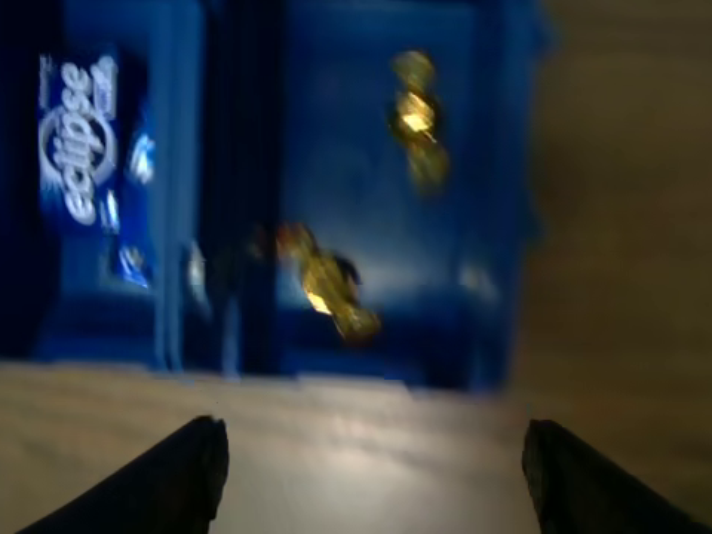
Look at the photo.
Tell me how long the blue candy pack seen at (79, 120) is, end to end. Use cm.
6.7 centimeters
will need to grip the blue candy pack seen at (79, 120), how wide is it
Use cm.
3.2 centimeters
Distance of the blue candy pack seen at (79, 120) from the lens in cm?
19.0 centimeters
